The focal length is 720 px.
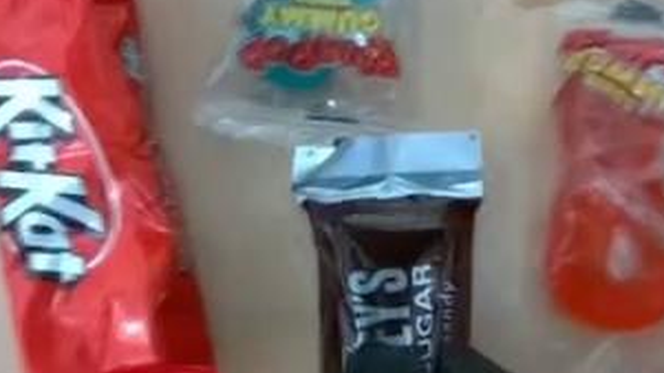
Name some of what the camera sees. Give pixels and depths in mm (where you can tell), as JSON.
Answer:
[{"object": "red-wrapped wafer bar", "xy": [80, 177], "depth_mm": 114}, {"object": "clear-wrapped red-orange gummy sweet", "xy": [620, 206]}]

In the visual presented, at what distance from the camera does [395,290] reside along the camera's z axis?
0.333 feet

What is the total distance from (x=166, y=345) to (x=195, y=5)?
0.209 ft

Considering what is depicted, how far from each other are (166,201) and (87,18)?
0.033 m

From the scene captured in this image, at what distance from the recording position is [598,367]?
0.113m

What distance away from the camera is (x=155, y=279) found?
0.109 meters

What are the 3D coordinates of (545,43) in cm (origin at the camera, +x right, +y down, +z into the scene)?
(3.8, -2.5, 12.8)

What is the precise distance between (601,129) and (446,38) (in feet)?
0.108

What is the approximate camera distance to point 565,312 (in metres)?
0.114

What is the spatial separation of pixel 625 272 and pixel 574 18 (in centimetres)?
4.7

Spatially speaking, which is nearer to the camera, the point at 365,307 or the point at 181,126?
the point at 365,307

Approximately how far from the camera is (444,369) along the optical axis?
9.2cm

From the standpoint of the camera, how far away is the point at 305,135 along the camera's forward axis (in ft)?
0.417

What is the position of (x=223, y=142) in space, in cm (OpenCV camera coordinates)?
(-1.9, -0.8, 12.9)

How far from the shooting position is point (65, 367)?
11.0 cm

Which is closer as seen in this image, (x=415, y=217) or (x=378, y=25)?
(x=415, y=217)

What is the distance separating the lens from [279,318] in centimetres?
12.0

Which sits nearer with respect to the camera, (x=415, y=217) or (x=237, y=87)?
(x=415, y=217)
